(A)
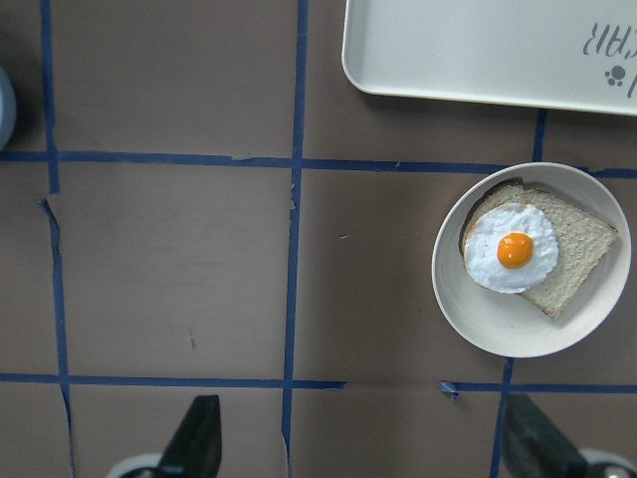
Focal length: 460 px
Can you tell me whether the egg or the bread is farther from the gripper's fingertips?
the bread

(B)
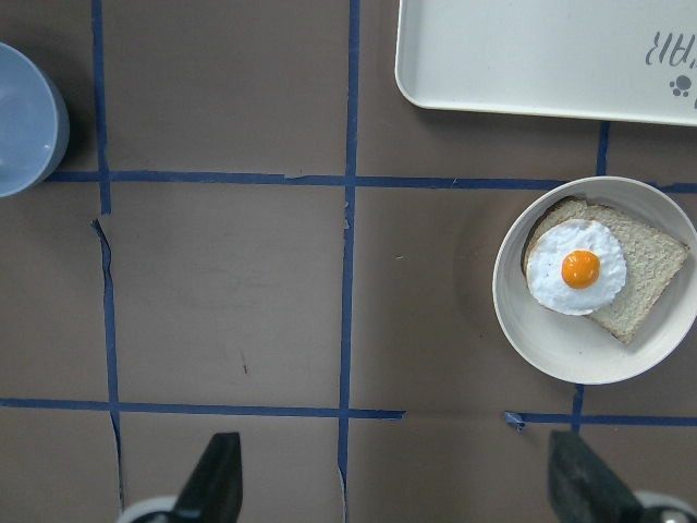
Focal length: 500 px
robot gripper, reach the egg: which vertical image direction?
up

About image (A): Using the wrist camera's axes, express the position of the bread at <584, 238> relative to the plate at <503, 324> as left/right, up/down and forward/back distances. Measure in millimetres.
right 68 millimetres; up 91 millimetres; back 34 millimetres

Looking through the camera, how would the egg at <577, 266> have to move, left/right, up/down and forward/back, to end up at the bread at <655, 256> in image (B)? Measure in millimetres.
right 78 millimetres; up 9 millimetres; forward 10 millimetres

